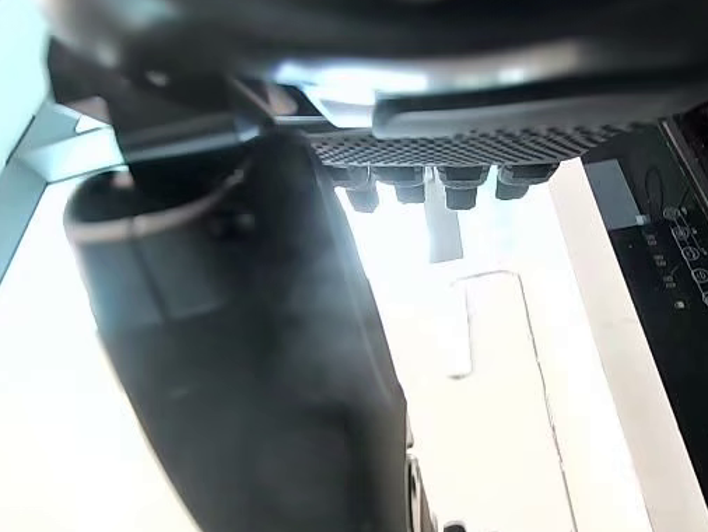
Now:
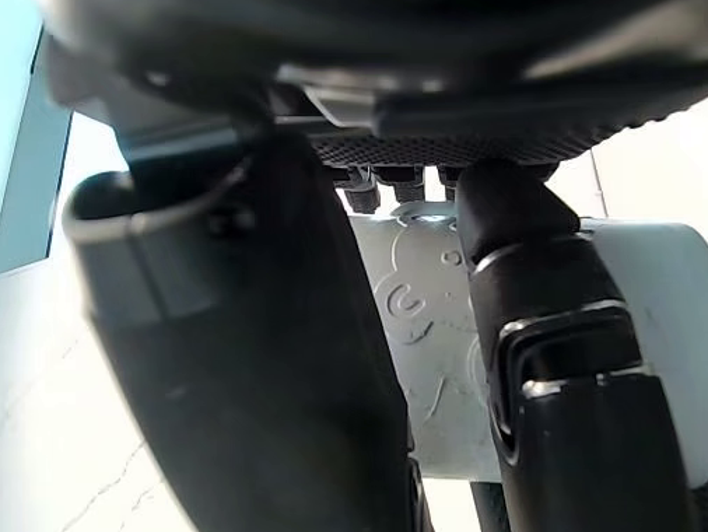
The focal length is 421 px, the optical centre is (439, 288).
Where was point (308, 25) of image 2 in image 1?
on the gripper
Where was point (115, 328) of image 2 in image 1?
on the gripper
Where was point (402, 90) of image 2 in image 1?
on the gripper
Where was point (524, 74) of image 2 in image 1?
on the gripper
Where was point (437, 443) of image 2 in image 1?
out of view
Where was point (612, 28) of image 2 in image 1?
on the gripper
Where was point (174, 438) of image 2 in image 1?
on the gripper
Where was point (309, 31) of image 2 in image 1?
on the gripper
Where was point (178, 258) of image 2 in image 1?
on the gripper
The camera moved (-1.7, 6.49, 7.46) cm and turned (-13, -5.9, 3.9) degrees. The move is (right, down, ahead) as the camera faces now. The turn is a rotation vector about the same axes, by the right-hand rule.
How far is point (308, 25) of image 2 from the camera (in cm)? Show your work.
Match in image 1: it moves with the camera, so can't triangulate
Estimated depth ~ 4.3 cm
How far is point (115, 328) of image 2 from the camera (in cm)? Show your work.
Match in image 1: it moves with the camera, so can't triangulate
Estimated depth ~ 4.8 cm
